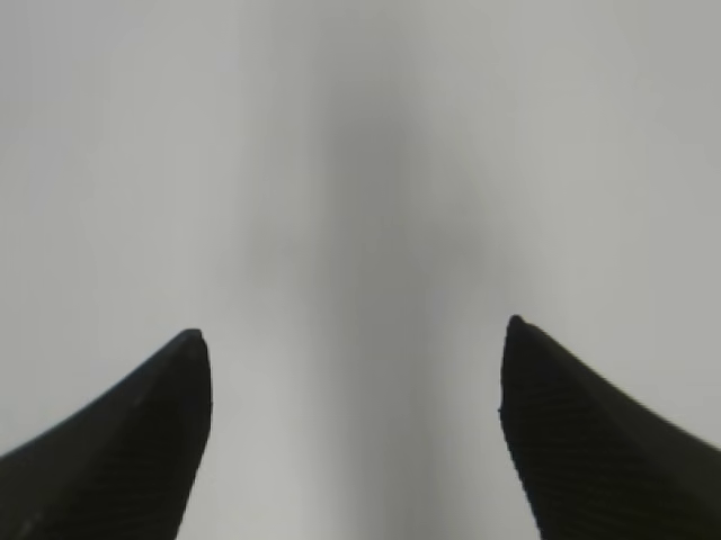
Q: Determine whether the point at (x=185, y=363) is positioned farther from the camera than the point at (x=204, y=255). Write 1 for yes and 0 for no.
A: 0
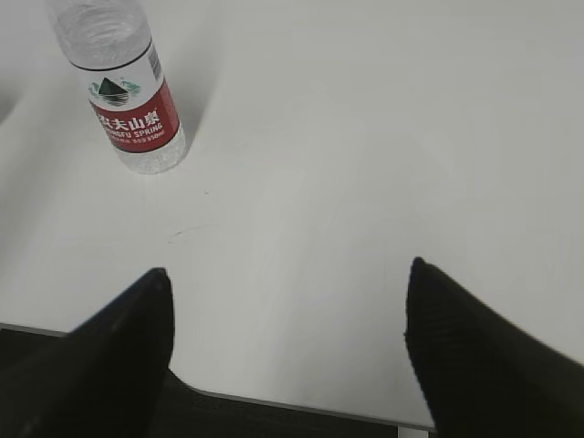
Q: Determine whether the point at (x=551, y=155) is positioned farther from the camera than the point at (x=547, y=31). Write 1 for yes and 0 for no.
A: 0
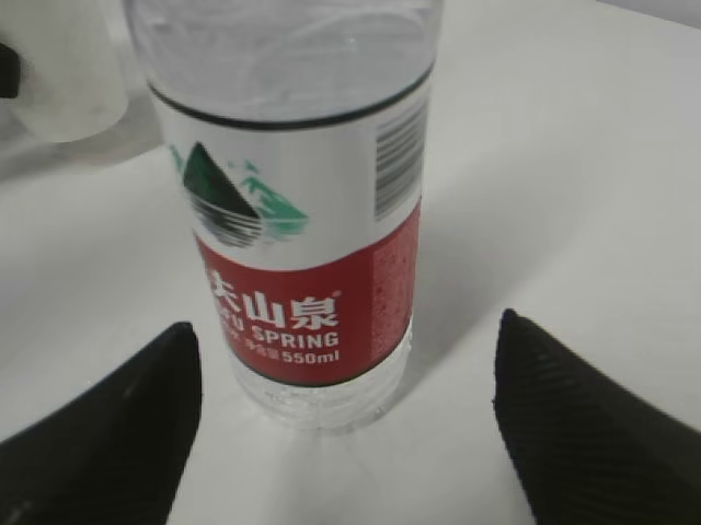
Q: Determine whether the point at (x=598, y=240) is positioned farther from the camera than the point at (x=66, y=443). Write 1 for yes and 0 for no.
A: 1
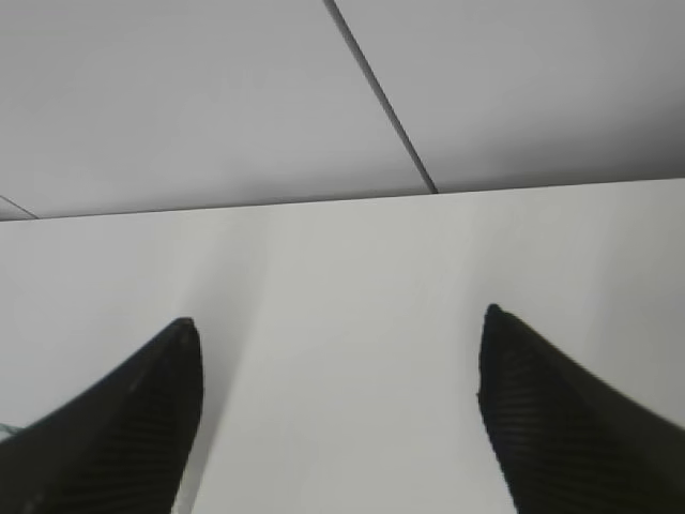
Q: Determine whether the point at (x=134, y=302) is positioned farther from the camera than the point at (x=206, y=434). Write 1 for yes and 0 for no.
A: 1
